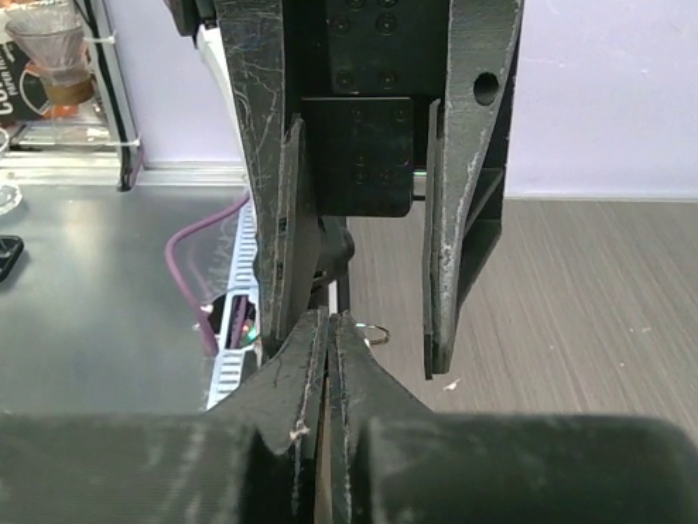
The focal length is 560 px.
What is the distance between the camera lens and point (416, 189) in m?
0.226

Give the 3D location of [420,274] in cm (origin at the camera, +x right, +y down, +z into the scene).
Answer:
(8.6, 1.5, 67.5)

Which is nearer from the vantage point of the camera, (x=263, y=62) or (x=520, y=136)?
(x=263, y=62)

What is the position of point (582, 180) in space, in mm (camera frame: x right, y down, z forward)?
(356, -125, 848)

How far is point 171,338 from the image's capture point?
586mm

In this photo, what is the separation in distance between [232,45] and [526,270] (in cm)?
58.5

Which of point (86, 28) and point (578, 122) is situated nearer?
point (86, 28)

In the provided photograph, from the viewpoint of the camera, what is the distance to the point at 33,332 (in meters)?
0.583

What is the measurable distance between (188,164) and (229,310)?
0.293 m

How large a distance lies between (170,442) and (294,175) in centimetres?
14.0

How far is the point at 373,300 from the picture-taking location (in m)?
0.641

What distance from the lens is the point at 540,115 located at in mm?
788

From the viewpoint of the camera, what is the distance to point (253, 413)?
0.268 feet

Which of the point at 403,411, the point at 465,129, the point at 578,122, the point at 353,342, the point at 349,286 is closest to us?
the point at 403,411

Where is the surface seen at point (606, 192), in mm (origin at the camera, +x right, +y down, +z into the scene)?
(379, -102, 818)

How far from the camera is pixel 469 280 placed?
187mm

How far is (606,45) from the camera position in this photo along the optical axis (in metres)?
0.722

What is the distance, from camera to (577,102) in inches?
30.55

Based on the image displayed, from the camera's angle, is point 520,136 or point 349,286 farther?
point 520,136

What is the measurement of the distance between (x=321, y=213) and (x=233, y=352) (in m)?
0.390

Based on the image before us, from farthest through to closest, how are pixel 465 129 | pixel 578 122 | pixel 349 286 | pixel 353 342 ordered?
pixel 578 122 > pixel 349 286 > pixel 465 129 > pixel 353 342

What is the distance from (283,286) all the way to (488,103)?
0.079 metres

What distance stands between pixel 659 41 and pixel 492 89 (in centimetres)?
70.6
